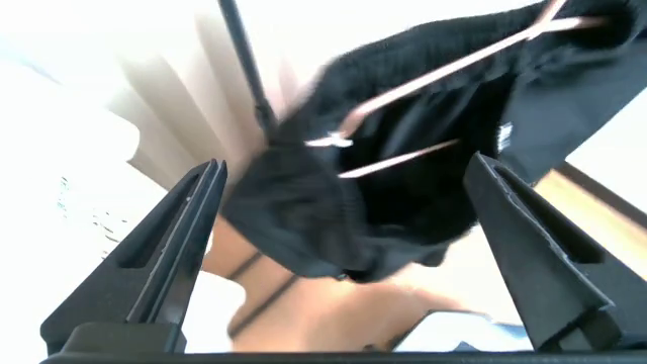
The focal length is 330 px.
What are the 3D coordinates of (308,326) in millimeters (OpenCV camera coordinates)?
(-44, 513, 1177)

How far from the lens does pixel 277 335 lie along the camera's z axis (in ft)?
3.842

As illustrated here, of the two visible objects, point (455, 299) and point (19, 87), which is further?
point (455, 299)

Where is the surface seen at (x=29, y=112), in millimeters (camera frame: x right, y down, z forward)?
(-404, -98, 449)

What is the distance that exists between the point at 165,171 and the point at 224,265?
44.7 centimetres

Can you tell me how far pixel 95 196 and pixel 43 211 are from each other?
0.450 feet

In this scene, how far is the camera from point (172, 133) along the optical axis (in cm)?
105.7

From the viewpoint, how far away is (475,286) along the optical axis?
1.192 meters

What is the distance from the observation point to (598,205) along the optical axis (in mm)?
1252

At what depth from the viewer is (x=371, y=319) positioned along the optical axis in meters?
1.171

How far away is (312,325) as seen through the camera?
1.178 meters

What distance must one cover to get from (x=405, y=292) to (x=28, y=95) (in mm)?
1165

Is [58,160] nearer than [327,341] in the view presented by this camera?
Yes

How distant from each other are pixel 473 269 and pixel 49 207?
1.256m

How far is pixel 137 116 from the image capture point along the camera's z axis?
912 millimetres

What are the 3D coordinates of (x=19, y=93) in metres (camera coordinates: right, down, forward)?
(-0.402, -0.120, 0.432)

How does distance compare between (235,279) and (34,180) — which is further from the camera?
(235,279)

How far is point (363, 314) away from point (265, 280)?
1.278 ft

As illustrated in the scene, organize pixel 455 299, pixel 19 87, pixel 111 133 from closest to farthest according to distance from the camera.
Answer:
pixel 19 87 < pixel 111 133 < pixel 455 299

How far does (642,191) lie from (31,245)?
1.638 meters

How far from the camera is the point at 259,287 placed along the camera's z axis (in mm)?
1251

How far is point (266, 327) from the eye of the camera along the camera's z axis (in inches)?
46.70

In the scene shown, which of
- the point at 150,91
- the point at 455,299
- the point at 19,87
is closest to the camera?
the point at 19,87
